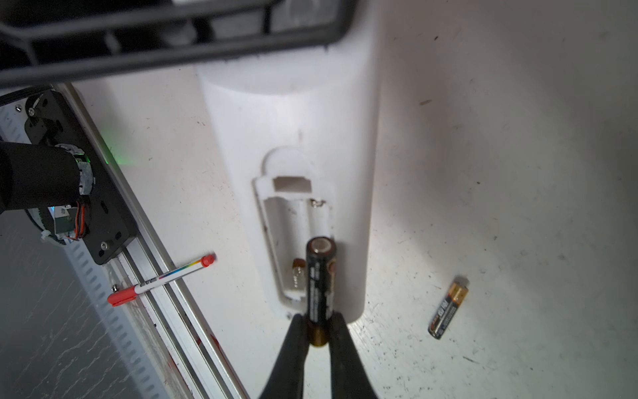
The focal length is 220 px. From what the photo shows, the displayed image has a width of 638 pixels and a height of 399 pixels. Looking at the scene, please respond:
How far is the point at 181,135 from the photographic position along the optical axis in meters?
0.233

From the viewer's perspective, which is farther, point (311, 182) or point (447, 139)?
point (447, 139)

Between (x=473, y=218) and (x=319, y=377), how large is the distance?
188 millimetres

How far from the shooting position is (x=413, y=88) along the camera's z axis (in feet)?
0.562

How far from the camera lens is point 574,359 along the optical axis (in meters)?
0.156

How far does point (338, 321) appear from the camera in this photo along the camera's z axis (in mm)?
85

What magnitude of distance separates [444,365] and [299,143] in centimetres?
21.3

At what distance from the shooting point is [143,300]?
264 millimetres

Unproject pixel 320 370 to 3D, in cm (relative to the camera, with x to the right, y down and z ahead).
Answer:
(0.2, 15.2, 20.9)

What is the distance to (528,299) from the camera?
16.1 centimetres

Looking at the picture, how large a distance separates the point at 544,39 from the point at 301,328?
22.2 cm

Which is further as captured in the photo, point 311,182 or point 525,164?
point 525,164

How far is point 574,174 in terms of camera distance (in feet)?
0.490

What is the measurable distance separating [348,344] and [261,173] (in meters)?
0.059

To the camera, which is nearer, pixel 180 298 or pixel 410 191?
pixel 410 191

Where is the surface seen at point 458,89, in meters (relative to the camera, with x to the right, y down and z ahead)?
(0.102, -0.073, 0.164)

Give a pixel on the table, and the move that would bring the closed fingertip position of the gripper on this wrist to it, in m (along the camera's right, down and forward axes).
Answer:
[517,173], offset (0.141, -0.065, 0.063)

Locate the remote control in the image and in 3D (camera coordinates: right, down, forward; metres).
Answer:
[286, 120], at (-0.008, -0.018, 0.058)

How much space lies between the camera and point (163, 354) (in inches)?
10.03
